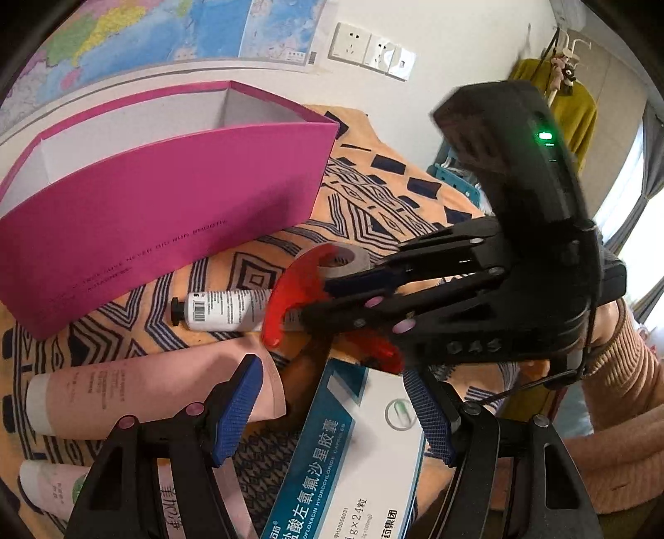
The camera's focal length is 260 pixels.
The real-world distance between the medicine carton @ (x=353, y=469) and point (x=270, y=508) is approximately 50 mm.
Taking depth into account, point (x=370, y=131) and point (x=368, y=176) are 203 mm apart.
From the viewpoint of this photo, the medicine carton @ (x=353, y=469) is 104 mm away.
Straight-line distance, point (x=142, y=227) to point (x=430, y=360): 176 mm.
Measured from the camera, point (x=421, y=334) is 92 mm away.
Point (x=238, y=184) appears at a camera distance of 160 mm.
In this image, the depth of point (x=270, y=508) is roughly 94 mm.
